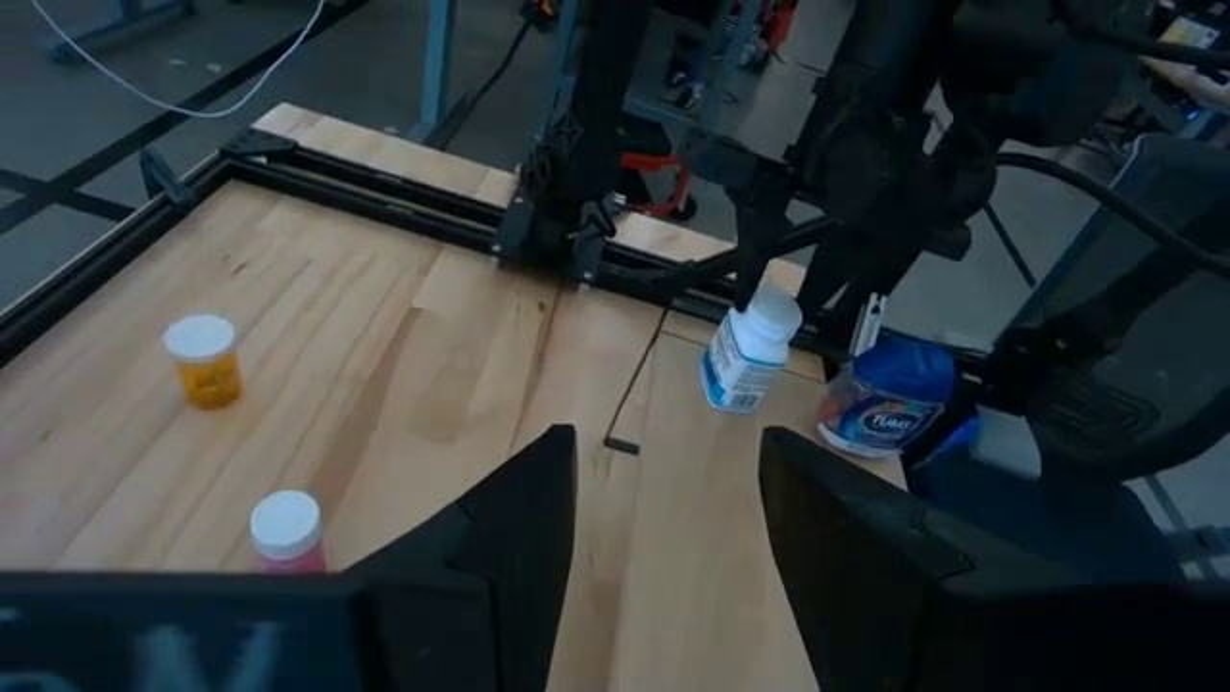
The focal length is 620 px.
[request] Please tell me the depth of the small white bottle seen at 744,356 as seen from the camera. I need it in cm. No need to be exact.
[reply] 41 cm or so.
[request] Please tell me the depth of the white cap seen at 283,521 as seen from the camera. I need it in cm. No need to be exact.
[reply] 38 cm or so.
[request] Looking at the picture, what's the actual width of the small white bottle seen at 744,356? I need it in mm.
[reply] roughly 50 mm
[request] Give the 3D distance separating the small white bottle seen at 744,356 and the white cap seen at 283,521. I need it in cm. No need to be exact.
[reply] That's roughly 31 cm.
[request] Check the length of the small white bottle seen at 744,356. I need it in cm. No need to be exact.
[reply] It measures roughly 9 cm.
